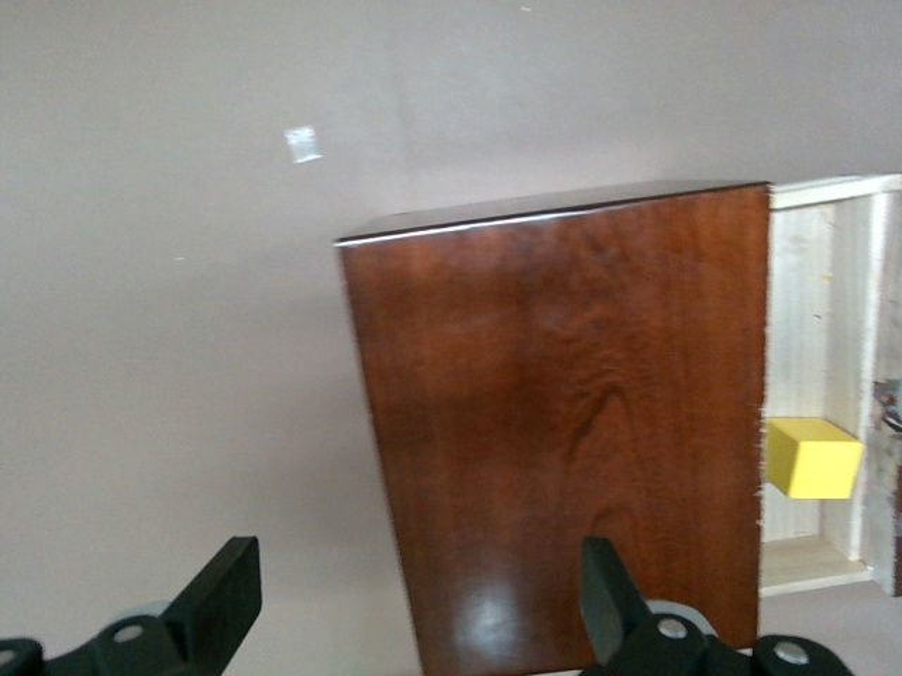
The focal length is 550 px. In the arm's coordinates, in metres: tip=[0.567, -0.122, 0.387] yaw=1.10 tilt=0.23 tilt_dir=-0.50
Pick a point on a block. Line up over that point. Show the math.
Block: pixel (813, 458)
Going straight down, the gripper lands at: (439, 352)
Gap right in the image ≈ 0.278 m
Gap up in the image ≈ -0.102 m
Image right, in the arm's axes = (cos(yaw), sin(yaw)) = (cos(1.10), sin(1.10)) = (0.454, 0.891)
Image up, in the arm's axes = (-sin(yaw), cos(yaw)) = (-0.891, 0.454)
Move = gap right · image right + gap up · image up = 0.278 · (0.454, 0.891) + (-0.102) · (-0.891, 0.454) = (0.217, 0.201) m
New position = tip + move = (0.567, -0.122) + (0.217, 0.201) = (0.784, 0.079) m
Distance to move = √(0.217² + 0.201²) = 0.296 m
Lined up before moving (within 0.02 m)? 0.296 ≥ 0.02, so no
